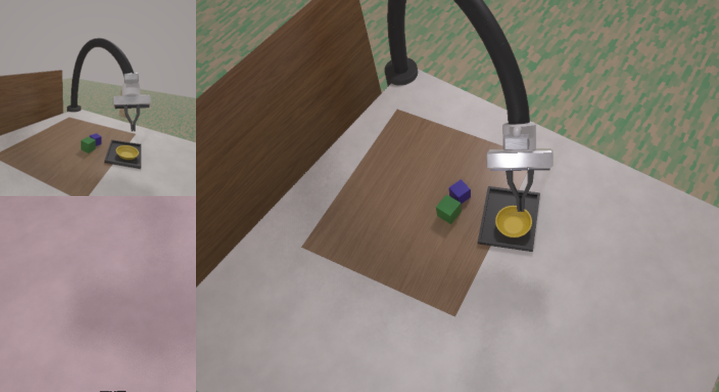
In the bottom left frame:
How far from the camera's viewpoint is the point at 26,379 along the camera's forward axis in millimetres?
292

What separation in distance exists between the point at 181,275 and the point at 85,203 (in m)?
0.21

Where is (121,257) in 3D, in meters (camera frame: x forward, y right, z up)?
(0.375, 0.033, 0.049)

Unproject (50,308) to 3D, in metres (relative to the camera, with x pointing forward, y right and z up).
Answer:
(0.342, -0.057, -0.018)

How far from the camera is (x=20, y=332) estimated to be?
328 mm

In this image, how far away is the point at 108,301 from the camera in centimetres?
33.5

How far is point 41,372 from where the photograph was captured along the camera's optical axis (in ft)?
0.96

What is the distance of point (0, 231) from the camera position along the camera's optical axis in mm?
448

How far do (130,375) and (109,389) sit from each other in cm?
2.4

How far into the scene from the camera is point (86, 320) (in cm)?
32.4

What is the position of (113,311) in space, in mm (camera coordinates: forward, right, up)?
(325, 18, -21)

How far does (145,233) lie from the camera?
0.40 m

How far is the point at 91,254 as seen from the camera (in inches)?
15.28

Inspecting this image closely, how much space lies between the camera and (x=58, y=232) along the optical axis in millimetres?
426
